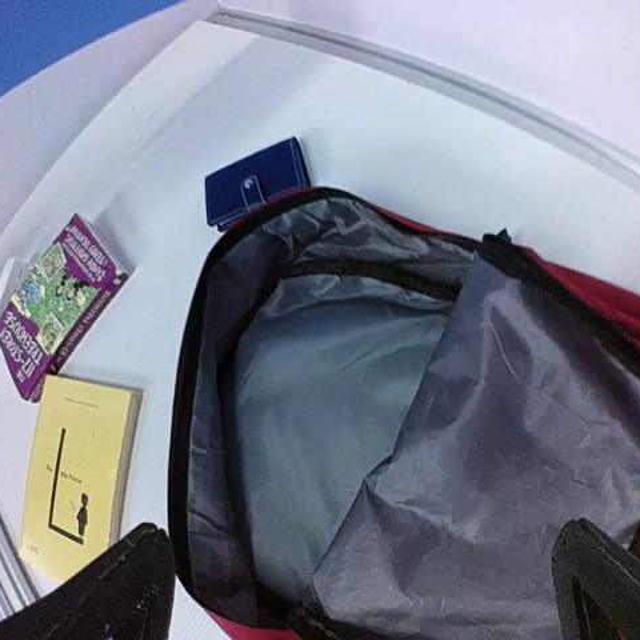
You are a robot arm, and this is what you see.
**Question:** To bring the dark blue snap wallet to the bag near (420,419), should the robot move it toward the left or the right side of the image?
**Answer:** right

**Question:** Assuming the dark blue snap wallet stays put, should the bag near (420,419) be carried down or up in the picture to reach it?
**Answer:** up

**Question:** Is the dark blue snap wallet supposed to come closer to the camera or go farther from the camera to get to the bag near (420,419)?
**Answer:** closer

